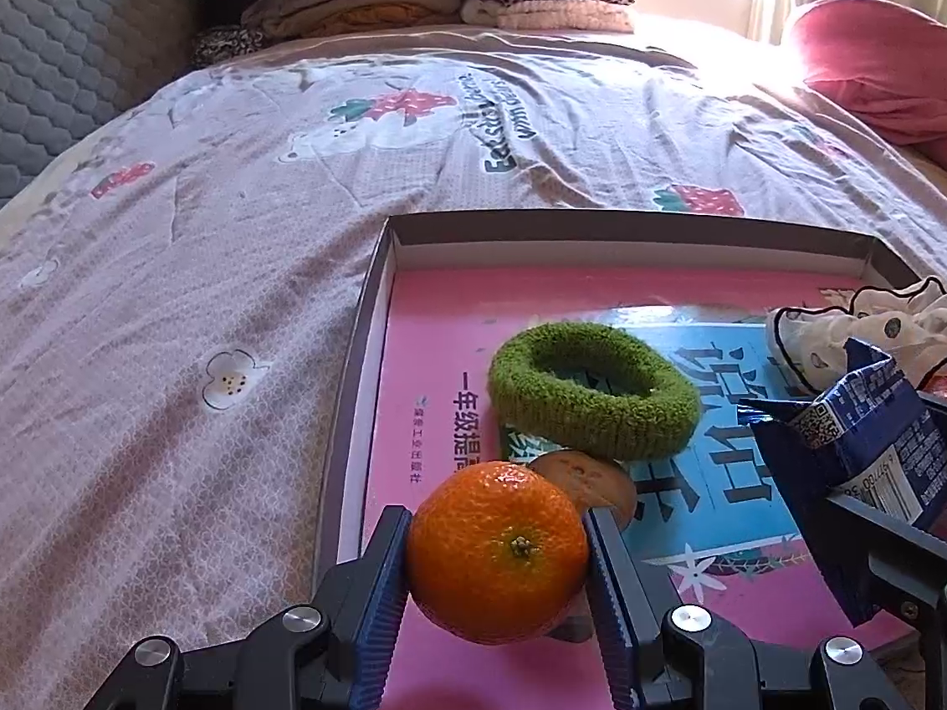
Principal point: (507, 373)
where is the tangerine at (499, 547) relative to the camera? answer as x, y, z in millimeters, using x right, y forward, z up. Answer: -1, 98, -31
If the camera's axes are x right, y forward, z up, what are the coordinates of the green hair scrunchie relative to the camera, in millimeters? Answer: 42, 145, -10
